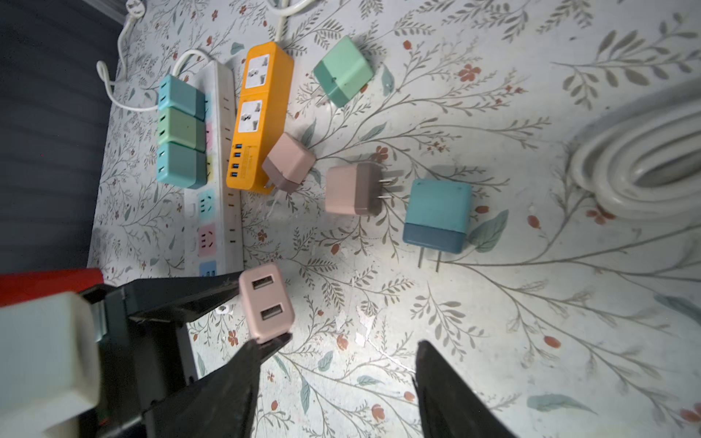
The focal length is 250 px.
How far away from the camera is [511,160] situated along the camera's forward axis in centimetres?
17.7

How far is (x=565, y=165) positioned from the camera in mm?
162

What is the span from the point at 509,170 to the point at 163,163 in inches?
13.33

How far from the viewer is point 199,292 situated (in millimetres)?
158

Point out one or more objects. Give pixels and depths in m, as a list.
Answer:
- white power strip [227, 125]: 0.327 m
- pink plug [265, 307]: 0.148 m

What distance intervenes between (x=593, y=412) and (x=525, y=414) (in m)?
0.034

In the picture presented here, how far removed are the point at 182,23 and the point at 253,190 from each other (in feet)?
1.316

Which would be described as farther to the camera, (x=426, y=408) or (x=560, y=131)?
(x=560, y=131)

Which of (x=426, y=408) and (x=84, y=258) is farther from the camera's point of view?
(x=84, y=258)

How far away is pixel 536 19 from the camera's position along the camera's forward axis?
178 millimetres

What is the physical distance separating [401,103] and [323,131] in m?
0.085

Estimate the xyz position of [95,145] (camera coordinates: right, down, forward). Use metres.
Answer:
(-0.592, -0.159, 0.598)

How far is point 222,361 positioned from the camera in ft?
1.010

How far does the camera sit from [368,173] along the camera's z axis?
0.204 m

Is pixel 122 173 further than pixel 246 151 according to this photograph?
Yes

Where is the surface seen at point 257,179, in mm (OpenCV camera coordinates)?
(-90, -37, 271)

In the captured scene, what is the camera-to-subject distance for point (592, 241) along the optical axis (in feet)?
0.498

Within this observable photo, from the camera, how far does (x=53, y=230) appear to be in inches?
21.30
